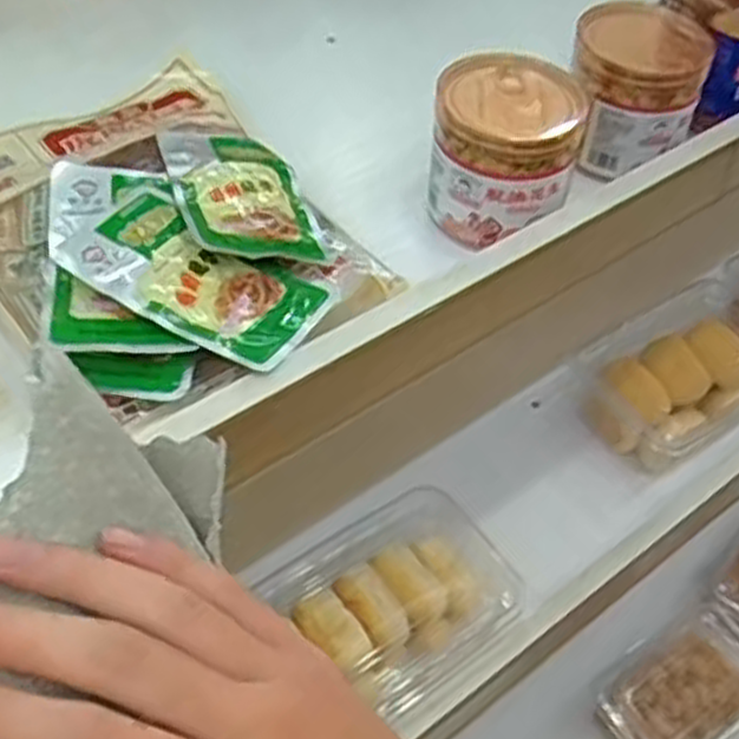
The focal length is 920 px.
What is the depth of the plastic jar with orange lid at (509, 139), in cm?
64.1
